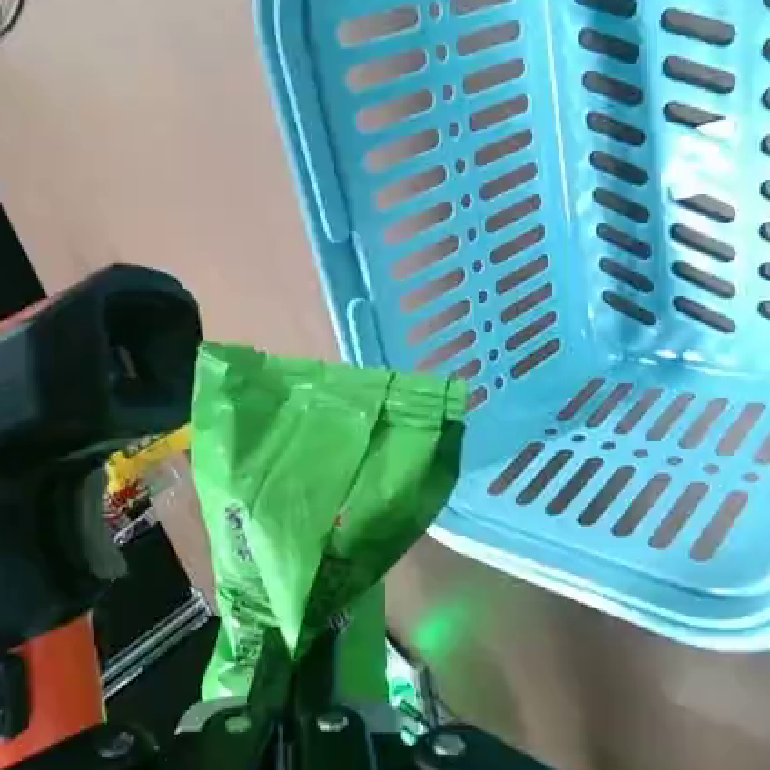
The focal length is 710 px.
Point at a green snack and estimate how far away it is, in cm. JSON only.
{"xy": [324, 462], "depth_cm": 13.7}
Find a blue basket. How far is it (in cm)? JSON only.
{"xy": [598, 198], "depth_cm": 42.2}
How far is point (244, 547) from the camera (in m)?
0.139
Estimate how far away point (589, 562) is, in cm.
33.6
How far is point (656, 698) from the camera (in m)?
0.606
